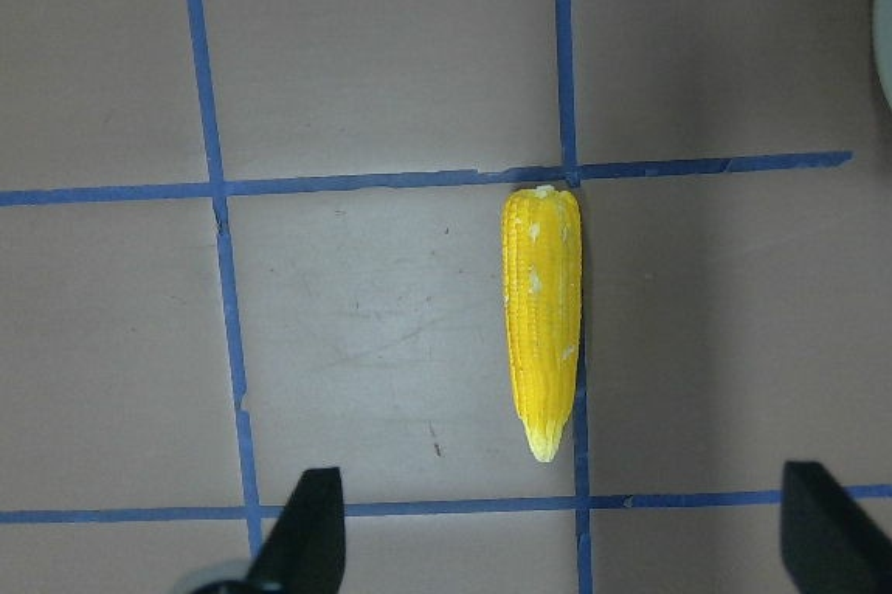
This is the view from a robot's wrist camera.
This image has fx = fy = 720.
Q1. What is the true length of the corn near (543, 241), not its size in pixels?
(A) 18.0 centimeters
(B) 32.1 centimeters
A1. A

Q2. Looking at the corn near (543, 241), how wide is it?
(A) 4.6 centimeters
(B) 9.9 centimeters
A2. A

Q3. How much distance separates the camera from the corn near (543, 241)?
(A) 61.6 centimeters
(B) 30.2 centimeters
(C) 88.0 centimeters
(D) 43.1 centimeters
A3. D

